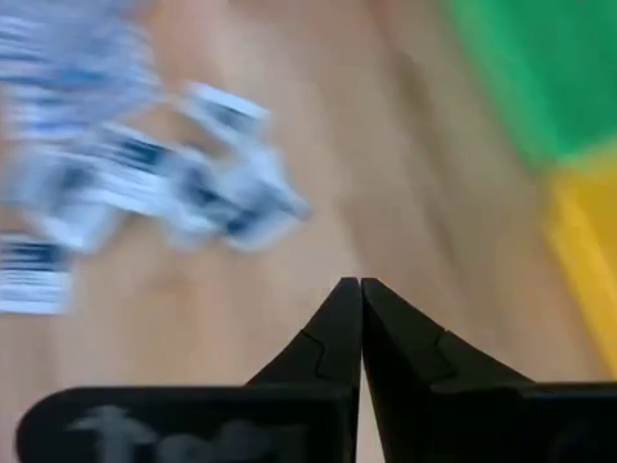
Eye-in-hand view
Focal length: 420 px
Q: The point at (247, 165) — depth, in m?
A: The depth is 0.239 meters.
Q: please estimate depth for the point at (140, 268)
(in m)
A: 0.242 meters or so.
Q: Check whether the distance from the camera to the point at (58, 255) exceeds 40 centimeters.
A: nope
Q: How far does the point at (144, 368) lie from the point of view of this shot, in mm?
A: Roughly 232 millimeters.
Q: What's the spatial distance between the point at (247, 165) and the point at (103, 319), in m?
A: Estimated: 0.119 meters.
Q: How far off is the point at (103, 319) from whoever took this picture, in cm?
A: Its depth is about 24.1 centimeters.
